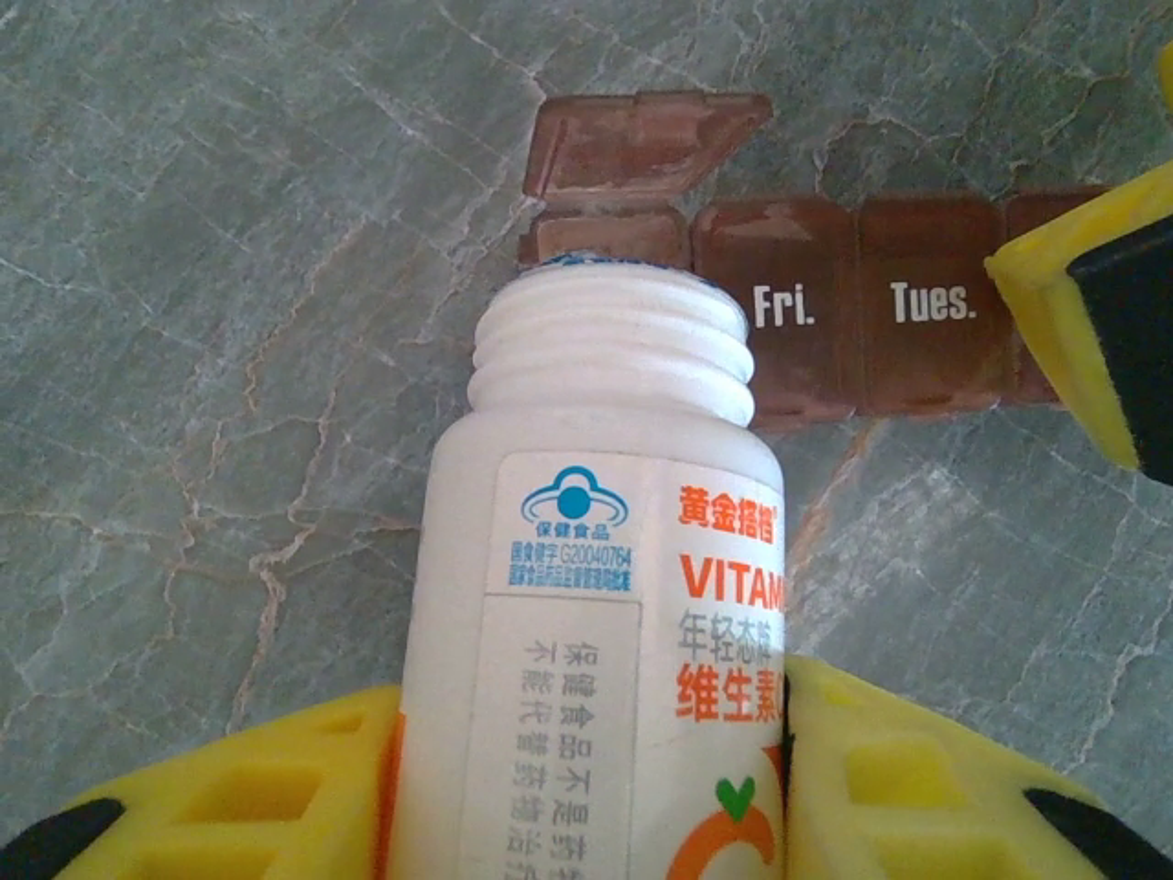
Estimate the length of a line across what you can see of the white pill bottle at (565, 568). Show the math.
Real size: about 3.9 cm
Edge pixels: (418, 567), (783, 570)
Apparent size = sqrt((783 - 418)^2 + (570 - 567)^2) = 365 px
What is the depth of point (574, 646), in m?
0.065
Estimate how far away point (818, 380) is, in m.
0.125
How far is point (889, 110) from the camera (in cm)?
14.7
